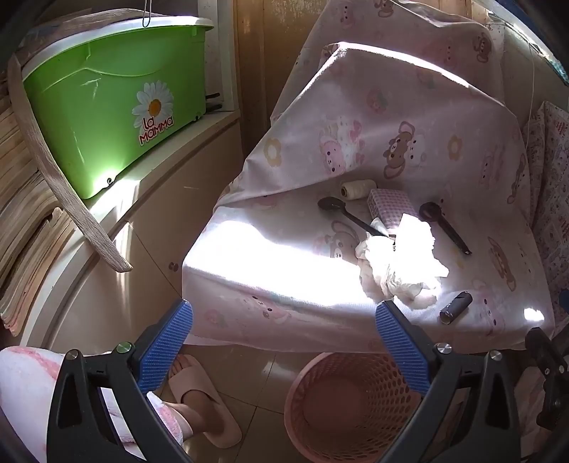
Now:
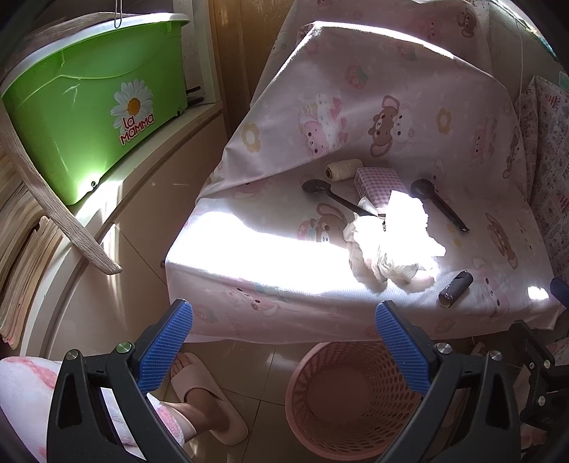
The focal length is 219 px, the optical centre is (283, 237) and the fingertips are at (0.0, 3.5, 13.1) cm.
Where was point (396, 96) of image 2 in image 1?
[412, 122]
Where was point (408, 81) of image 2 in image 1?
[425, 108]
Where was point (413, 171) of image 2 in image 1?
[422, 194]
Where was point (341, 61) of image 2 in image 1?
[363, 85]
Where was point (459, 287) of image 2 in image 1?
[459, 306]
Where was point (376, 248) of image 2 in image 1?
[386, 266]
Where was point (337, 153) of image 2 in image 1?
[352, 172]
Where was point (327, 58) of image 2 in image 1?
[350, 81]
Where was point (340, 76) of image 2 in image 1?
[362, 100]
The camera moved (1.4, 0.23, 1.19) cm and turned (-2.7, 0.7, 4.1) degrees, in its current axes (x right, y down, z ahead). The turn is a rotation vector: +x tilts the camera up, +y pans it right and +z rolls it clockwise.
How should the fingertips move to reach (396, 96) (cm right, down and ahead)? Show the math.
Same point in image 1: (412, 122)
Lens distortion: too large to triangulate
Depth ≈ 19.1 cm
Right of the camera ≈ 13.3 cm
Down from the camera ≈ -16.5 cm
From the fingertips = (right, down, depth) − fingertips = (13.3, -16.5, 19.1) − (0.0, 3.5, 13.1) = (13.3, -20.0, 6.0) cm
Is that point where the fingertips would close? no
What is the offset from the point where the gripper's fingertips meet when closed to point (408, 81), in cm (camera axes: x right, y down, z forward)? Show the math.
Same point in image 1: (425, 108)
Lens distortion: too large to triangulate
Depth ≈ 17.7 cm
Right of the camera ≈ 14.8 cm
Down from the camera ≈ -18.4 cm
From the fingertips = (right, down, depth) − fingertips = (14.8, -18.4, 17.7) − (0.0, 3.5, 13.1) = (14.8, -21.9, 4.6) cm
Is that point where the fingertips would close? no
